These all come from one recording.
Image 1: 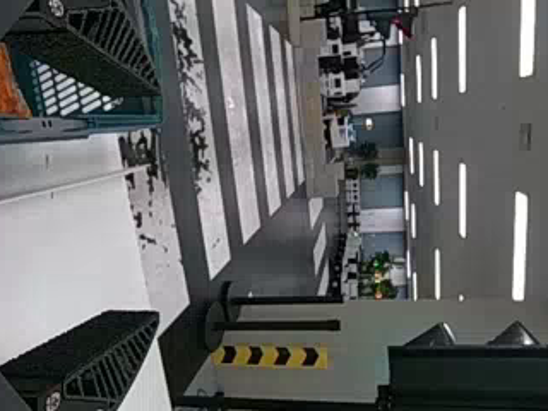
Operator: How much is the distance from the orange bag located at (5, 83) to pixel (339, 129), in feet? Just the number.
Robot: 29.4
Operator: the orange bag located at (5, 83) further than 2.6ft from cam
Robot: No
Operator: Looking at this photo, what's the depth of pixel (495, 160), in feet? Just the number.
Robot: 14.4
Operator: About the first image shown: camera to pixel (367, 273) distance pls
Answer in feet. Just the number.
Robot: 35.0
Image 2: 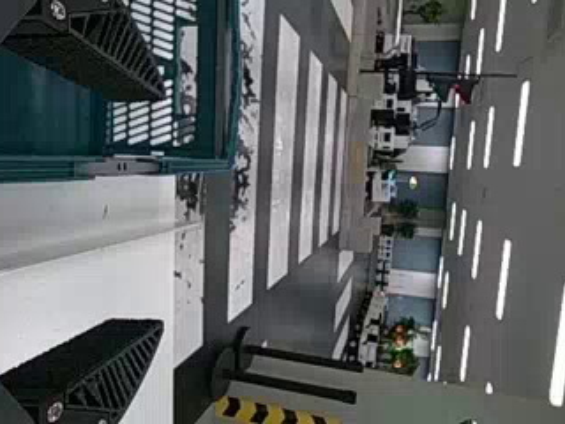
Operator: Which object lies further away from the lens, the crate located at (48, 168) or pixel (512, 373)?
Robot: pixel (512, 373)
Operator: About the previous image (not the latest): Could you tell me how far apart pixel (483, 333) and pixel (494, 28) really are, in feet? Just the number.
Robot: 12.0
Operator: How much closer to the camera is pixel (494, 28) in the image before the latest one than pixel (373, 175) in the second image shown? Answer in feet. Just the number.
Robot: 15.3
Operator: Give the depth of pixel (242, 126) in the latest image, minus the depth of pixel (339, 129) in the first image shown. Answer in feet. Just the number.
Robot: -21.0
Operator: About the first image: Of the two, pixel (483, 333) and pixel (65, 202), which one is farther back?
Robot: pixel (483, 333)
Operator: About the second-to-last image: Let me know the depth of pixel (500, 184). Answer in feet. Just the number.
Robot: 14.0
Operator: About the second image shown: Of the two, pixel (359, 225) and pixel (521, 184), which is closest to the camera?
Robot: pixel (521, 184)
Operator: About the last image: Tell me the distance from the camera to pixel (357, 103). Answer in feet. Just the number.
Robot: 22.1
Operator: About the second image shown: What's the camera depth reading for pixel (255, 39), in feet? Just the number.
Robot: 8.5
